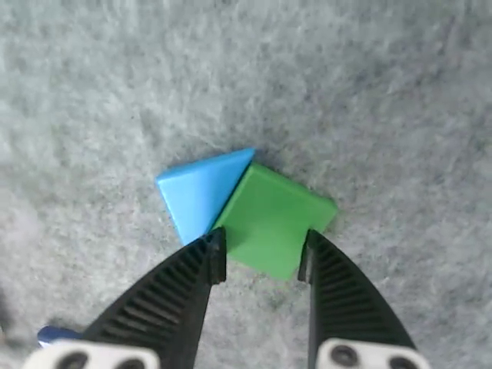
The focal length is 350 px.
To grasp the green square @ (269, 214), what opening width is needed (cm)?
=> Approximately 2.9cm.
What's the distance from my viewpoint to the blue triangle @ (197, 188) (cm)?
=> Somewhere near 11.5cm.
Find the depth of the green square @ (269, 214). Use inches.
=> I'd say 4.6in.
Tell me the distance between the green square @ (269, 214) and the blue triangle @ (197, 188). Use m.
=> Roughly 0.026m.
